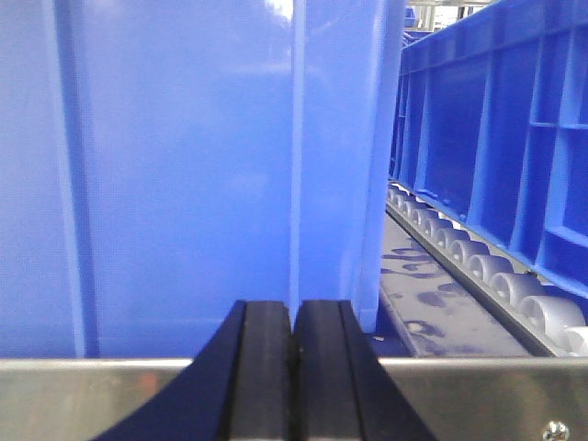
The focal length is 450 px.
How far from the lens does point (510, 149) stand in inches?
10.91

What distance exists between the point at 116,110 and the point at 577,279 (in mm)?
242

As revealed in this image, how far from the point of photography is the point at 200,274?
0.642ft

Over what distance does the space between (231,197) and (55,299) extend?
8.6cm

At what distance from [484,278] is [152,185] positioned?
247mm

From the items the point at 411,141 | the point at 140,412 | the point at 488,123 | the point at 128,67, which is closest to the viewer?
the point at 140,412

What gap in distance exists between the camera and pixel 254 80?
0.17m

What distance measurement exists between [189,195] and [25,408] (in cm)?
11.5

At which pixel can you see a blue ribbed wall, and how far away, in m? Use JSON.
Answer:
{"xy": [184, 184], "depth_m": 0.181}

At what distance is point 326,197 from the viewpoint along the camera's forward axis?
18.8 cm

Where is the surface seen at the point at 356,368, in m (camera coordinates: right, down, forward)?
(0.013, 0.029, 0.080)

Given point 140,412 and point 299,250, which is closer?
point 140,412

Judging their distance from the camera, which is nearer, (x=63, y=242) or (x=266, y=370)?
(x=266, y=370)

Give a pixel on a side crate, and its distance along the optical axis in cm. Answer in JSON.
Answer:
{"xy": [514, 139], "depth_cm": 26.8}

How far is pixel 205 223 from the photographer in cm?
18.6

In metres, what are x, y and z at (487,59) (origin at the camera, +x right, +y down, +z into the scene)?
(0.135, -0.094, 0.302)

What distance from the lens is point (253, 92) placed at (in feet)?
0.57

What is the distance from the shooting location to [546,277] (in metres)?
0.26

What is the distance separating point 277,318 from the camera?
0.10 m
